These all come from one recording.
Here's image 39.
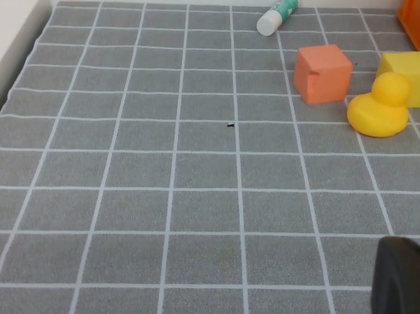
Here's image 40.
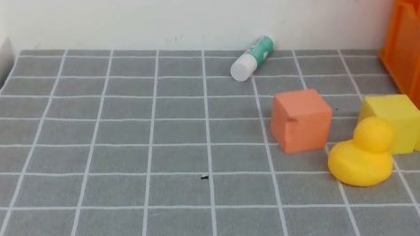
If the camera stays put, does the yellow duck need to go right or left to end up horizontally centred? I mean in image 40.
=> Left.
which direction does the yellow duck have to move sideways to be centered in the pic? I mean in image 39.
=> Left.
